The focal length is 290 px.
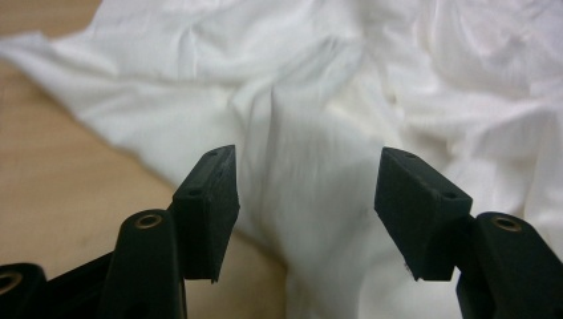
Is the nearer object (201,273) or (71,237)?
(201,273)

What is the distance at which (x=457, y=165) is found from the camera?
218 millimetres

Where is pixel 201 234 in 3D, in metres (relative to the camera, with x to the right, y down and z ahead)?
(-0.021, 0.020, 0.076)

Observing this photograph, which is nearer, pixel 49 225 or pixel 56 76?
pixel 49 225

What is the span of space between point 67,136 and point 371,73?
0.260m

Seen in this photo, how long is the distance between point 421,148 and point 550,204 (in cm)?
9.3

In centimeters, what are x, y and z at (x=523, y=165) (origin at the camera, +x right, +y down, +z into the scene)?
(19.1, 0.5, 22.3)

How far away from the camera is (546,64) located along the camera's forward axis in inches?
12.17

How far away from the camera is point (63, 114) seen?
0.225m

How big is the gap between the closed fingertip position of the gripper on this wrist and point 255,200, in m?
0.091

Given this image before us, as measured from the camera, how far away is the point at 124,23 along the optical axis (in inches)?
11.54

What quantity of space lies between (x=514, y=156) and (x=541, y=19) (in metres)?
0.266

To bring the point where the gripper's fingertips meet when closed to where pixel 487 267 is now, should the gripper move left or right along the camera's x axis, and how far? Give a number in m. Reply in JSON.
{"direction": "right", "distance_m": 0.032}

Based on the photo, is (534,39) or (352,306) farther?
(534,39)

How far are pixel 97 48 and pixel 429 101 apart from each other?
0.309 metres

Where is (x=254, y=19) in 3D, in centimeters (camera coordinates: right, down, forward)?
(-2.7, -14.8, 30.3)

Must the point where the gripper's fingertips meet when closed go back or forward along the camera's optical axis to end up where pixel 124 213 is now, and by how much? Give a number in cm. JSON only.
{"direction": "forward", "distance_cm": 7.3}

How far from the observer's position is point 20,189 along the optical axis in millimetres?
188

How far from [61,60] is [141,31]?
3.03 inches

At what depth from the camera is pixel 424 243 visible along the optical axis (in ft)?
0.254

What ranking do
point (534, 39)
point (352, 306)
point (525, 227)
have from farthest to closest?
point (534, 39), point (352, 306), point (525, 227)

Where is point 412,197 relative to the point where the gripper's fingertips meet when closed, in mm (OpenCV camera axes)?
(28, 5, -28)

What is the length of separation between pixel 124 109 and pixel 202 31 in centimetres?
11.7

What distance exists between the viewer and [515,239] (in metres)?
0.062

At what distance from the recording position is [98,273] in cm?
6.7

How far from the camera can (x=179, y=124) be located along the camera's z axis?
0.228 m

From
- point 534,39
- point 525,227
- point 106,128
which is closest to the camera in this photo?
point 525,227
